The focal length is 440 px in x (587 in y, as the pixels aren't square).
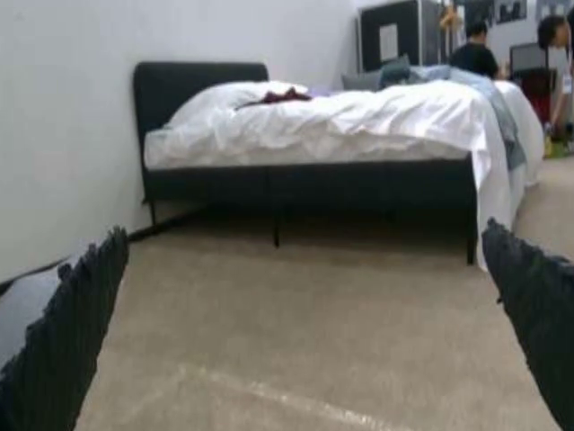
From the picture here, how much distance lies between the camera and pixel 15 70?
204.9 centimetres

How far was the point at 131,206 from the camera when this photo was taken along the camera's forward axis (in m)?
2.570

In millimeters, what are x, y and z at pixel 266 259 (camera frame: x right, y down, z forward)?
(-97, 153, 2018)

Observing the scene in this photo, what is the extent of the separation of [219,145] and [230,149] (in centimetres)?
7.2

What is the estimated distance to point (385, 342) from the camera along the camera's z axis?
1245mm

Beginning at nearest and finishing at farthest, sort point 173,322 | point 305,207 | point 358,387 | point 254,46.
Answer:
point 358,387
point 173,322
point 305,207
point 254,46

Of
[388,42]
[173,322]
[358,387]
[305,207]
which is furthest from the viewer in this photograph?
[388,42]

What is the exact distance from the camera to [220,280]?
185.8 centimetres

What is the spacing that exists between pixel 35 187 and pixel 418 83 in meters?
1.864

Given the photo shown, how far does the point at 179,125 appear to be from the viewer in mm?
2545

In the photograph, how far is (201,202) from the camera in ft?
8.114

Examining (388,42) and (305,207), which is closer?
(305,207)

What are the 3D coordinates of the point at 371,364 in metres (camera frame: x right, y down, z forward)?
(0.222, 0.297, 1.152)

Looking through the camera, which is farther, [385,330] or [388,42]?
[388,42]

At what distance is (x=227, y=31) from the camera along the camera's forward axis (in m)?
3.302

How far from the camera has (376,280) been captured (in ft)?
5.396

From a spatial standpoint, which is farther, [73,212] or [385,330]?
[73,212]

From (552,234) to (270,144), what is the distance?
1250 millimetres

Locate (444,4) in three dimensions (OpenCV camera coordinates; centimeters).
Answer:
(178.8, -179.6, 513.2)

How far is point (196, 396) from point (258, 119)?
1.248 metres

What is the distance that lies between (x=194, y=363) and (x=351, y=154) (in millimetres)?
988

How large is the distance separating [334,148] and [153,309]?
918mm

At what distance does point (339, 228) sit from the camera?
2.300m
